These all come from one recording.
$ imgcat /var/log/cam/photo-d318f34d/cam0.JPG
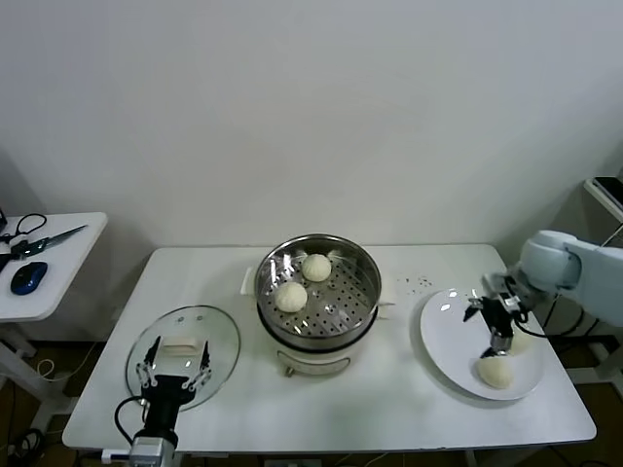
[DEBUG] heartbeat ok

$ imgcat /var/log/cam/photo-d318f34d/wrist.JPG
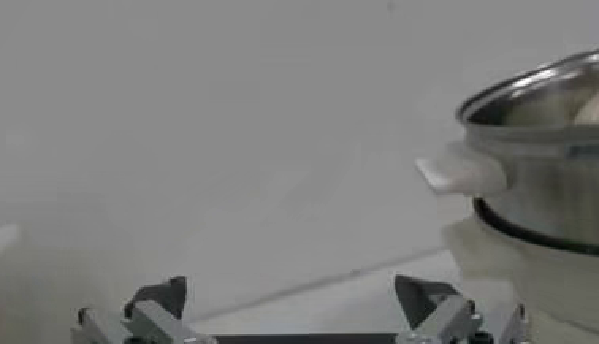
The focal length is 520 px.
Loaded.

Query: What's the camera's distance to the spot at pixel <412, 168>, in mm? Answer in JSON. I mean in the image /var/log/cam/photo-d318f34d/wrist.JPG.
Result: {"answer_mm": 677}
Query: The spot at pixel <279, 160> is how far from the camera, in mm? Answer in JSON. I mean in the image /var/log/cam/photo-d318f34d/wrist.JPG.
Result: {"answer_mm": 669}
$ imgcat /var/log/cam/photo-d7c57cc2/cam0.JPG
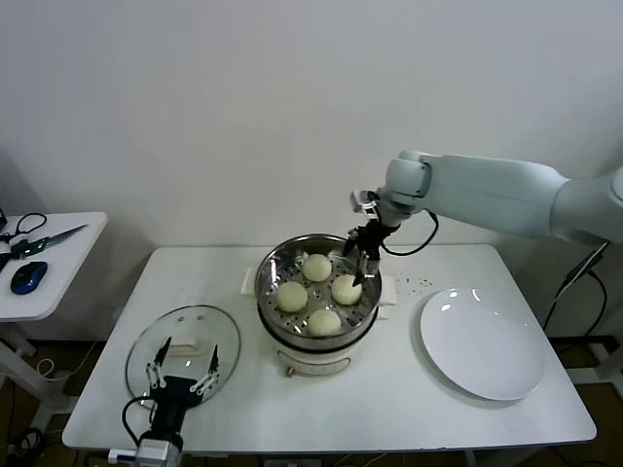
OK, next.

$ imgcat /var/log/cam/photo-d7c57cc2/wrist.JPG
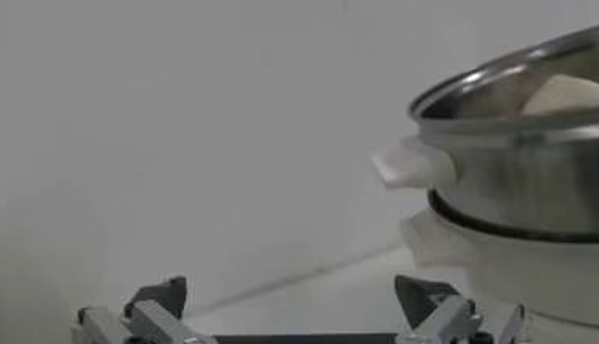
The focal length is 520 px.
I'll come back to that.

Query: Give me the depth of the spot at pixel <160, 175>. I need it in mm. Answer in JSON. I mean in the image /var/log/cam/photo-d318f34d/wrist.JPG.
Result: {"answer_mm": 666}
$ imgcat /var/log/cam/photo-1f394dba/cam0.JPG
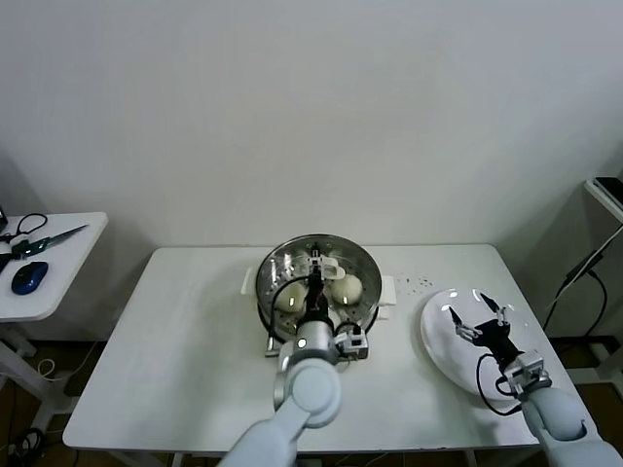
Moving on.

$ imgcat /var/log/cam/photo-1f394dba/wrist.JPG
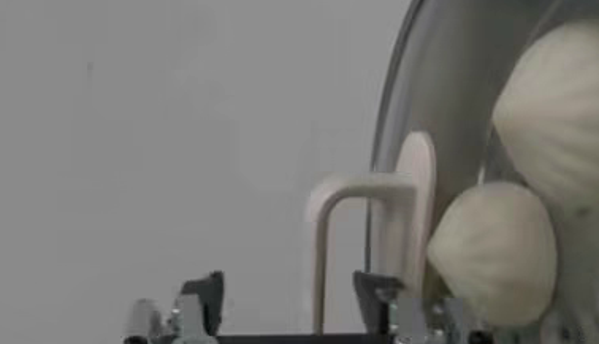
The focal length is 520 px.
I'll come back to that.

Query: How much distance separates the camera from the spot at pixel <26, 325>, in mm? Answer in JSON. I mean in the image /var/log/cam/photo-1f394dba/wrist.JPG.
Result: {"answer_mm": 497}
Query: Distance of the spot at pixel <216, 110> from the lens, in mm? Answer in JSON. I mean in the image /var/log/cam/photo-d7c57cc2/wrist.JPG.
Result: {"answer_mm": 650}
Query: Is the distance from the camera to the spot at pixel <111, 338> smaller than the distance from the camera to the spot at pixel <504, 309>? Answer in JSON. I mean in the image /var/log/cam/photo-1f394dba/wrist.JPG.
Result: {"answer": false}
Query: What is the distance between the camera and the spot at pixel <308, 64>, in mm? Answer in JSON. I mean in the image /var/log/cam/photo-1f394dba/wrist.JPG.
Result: {"answer_mm": 504}
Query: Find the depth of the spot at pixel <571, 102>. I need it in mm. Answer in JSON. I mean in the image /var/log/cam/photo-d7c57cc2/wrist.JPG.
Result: {"answer_mm": 419}
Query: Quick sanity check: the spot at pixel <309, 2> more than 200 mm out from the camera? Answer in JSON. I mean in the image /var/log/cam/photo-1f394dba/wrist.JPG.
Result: {"answer": true}
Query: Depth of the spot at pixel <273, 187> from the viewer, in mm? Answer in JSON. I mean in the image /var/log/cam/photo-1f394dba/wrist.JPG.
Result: {"answer_mm": 515}
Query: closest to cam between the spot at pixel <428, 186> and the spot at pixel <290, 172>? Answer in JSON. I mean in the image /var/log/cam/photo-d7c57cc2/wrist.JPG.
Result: {"answer": "spot at pixel <428, 186>"}
